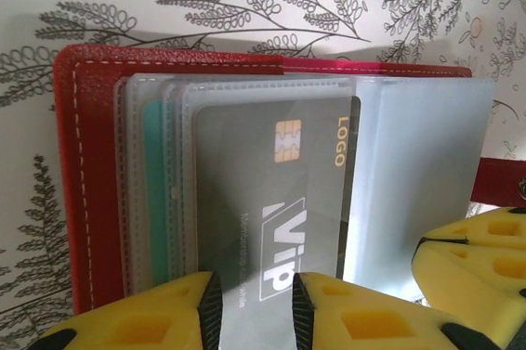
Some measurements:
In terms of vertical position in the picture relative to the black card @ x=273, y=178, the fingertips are further down.
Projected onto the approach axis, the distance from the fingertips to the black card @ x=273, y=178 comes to 0.015 meters.
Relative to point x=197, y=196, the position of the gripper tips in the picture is lower.
